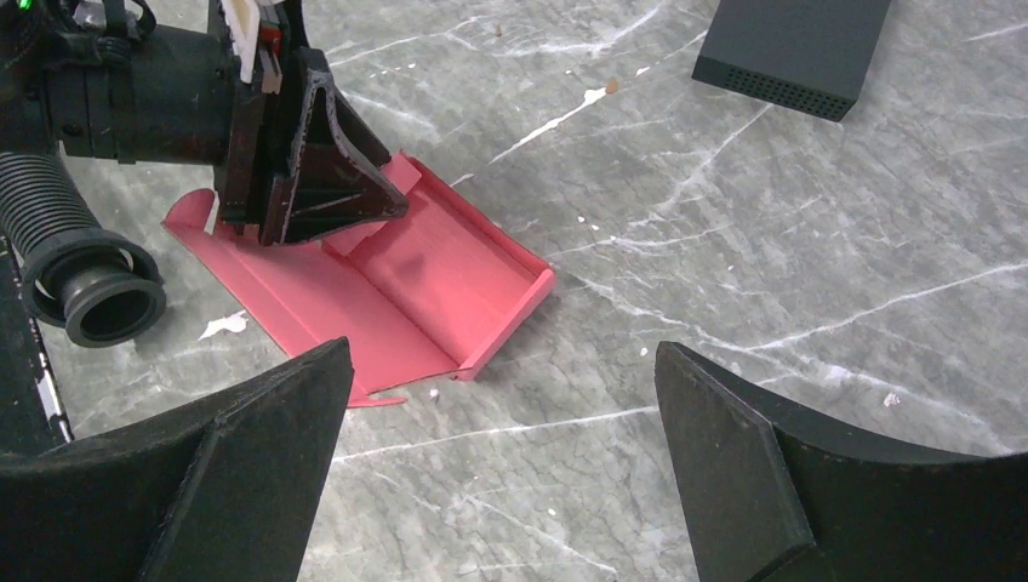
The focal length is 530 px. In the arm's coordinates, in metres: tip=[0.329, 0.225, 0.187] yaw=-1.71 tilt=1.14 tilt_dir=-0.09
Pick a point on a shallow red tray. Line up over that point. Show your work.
Shallow red tray: pixel (418, 284)
Spot straight below the gripper: (547, 397)
Gap right in the image ≈ -0.083 m
Gap up in the image ≈ 0.071 m
Image right, in the arm's axes = (cos(yaw), sin(yaw)) = (cos(-1.71), sin(-1.71)) = (-0.139, -0.990)
Image up, in the arm's axes = (-sin(yaw), cos(yaw)) = (0.990, -0.139)
Move = gap right × image right + gap up × image up = -0.083 × (-0.139, -0.990) + 0.071 × (0.990, -0.139) = (0.082, 0.072) m
Goal = tip + move = (0.329, 0.225) + (0.082, 0.072) = (0.411, 0.297) m
Length of the move = √(0.082² + 0.072²) = 0.109 m
Lined up before moving (within 0.02 m)? 0.109 ≥ 0.02, so no
